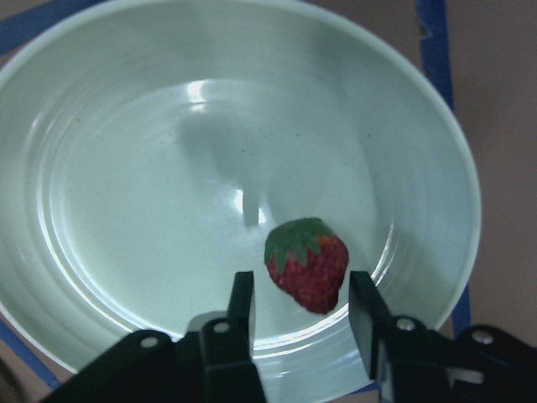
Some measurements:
Query: Where does the plate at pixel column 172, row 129 sit, left or right, with respect to the gripper?
Result: left
Query: Tell me how the hand must move, in its own frame, to be at the strawberry. I need it in metres. Use signs: + is right and down and forward.
Result: (0.001, -0.017, -0.005)
Query: What vertical offset, in the gripper frame, lies between the plate and the gripper's approach axis? I need it in metres. Positive means down.
Result: -0.066
